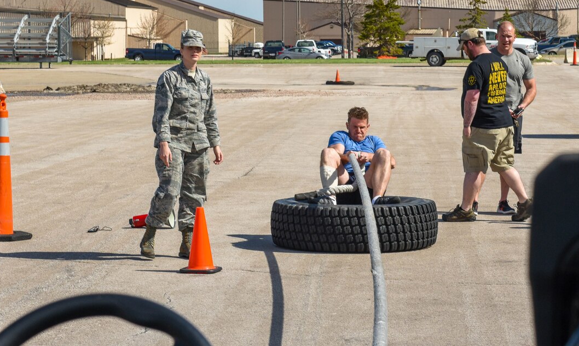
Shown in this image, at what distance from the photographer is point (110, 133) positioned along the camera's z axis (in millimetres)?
19813

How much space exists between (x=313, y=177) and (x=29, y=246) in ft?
17.2

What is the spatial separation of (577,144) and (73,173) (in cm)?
847

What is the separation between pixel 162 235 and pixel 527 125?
13813 millimetres

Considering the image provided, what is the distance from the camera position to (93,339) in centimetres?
609

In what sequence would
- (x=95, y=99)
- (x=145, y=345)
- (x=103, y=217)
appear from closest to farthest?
(x=145, y=345), (x=103, y=217), (x=95, y=99)

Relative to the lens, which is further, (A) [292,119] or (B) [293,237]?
(A) [292,119]

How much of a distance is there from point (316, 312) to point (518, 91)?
440 cm

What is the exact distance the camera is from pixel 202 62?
70735mm

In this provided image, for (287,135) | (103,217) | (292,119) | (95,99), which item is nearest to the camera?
(103,217)

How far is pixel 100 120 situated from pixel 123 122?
0.71 m

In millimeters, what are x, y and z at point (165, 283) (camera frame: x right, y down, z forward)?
(-854, 764, 7654)

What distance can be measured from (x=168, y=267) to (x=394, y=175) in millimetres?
5852

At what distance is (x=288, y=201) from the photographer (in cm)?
924

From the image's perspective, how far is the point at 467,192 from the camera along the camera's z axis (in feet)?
33.5

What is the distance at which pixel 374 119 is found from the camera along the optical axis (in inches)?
914

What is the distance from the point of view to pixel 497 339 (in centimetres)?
612

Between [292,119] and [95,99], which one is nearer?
[292,119]

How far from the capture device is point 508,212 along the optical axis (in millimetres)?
10697

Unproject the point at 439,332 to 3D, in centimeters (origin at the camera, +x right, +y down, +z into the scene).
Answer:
(85, 90, 627)

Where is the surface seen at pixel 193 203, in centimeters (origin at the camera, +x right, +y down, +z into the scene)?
(-75, 24, 871)

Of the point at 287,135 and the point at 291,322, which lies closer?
the point at 291,322

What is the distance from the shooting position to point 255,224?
10.2 meters
